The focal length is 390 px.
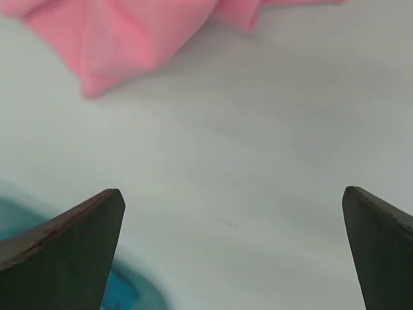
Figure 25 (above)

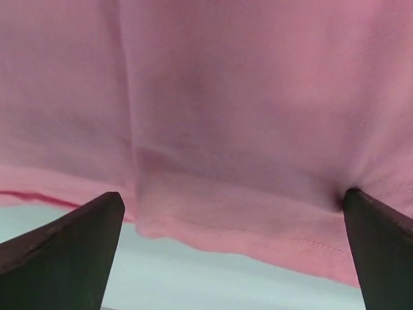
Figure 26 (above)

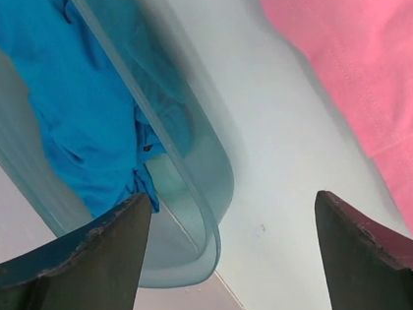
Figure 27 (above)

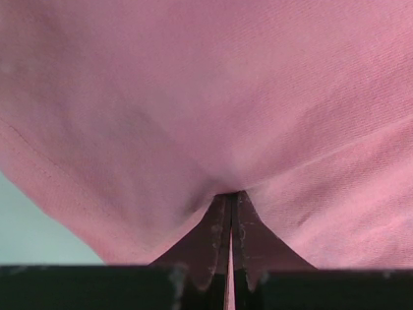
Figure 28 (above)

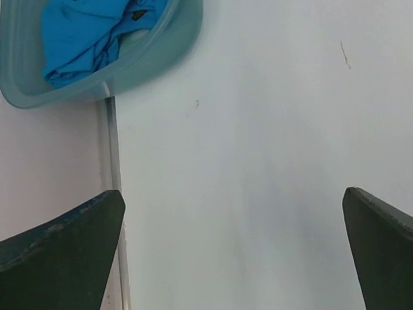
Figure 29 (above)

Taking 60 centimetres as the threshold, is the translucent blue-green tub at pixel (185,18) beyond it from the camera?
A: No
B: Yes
A

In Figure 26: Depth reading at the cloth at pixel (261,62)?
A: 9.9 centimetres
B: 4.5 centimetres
A

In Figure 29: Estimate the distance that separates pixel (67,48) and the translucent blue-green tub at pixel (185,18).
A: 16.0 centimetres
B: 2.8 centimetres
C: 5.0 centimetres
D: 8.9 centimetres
A

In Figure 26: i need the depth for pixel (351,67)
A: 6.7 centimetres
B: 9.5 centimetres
B

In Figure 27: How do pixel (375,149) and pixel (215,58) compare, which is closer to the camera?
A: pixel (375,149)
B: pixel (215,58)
A

